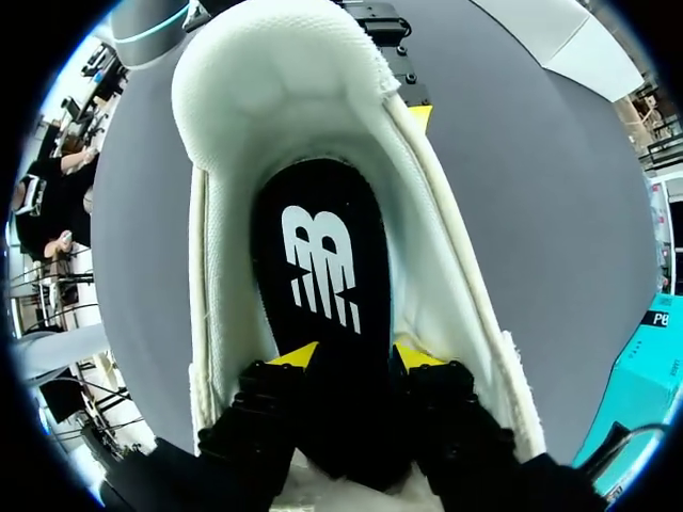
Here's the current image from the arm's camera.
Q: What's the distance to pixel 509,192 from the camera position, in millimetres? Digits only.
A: 127
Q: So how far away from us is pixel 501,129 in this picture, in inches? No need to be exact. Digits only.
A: 5
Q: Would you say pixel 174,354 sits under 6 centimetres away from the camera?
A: no
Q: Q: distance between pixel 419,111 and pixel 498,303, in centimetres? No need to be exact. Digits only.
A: 13
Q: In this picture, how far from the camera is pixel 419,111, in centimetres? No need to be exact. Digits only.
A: 9
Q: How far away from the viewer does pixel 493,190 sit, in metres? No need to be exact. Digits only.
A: 0.13
